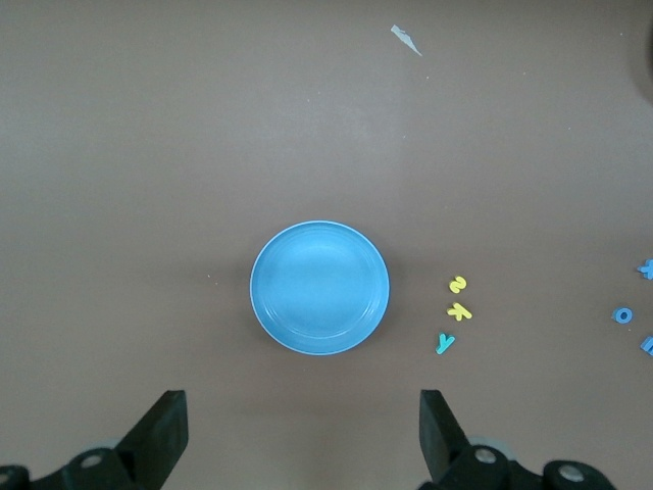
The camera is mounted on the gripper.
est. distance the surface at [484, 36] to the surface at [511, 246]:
29.7 cm
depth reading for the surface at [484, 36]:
53.7 cm
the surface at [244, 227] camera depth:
57.3 cm
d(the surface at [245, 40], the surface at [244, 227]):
25.4 cm
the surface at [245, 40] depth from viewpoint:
53.2 cm
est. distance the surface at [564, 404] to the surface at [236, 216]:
58.9 cm
